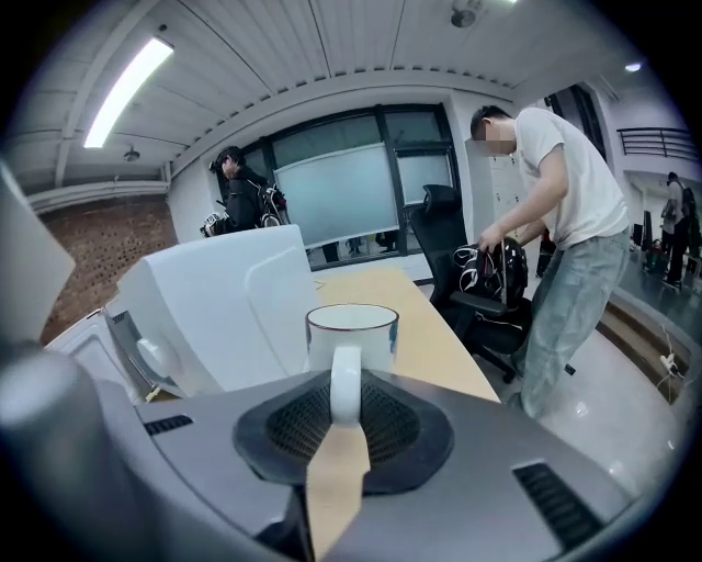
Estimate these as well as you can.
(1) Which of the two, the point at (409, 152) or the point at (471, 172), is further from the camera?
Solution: It would be the point at (409, 152).
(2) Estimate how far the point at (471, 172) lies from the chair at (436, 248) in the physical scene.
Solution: My estimate is 1.66 m.
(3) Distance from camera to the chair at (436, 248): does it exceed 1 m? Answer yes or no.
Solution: no
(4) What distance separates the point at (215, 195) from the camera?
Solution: Around 1.85 m.
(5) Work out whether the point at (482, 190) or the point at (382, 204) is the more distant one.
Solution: The point at (382, 204) is the more distant one.
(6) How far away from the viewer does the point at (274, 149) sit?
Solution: I'd say 1.81 m.
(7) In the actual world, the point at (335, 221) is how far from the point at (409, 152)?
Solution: approx 1.38 m
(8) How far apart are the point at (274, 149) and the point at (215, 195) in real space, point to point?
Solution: Straight line: 1.09 m.
